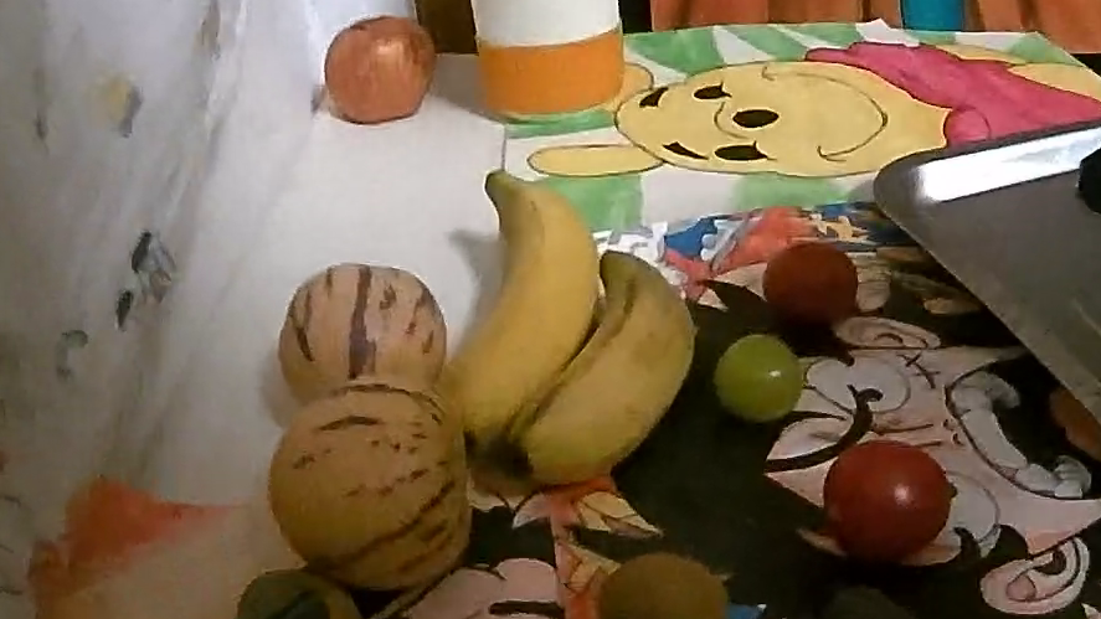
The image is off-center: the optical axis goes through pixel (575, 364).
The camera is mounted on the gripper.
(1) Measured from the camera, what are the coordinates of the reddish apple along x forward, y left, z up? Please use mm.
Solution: (481, 109, 171)
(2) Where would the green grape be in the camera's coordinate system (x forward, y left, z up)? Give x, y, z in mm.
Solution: (262, -52, 0)
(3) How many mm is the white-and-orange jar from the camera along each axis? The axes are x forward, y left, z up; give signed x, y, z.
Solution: (452, 17, 179)
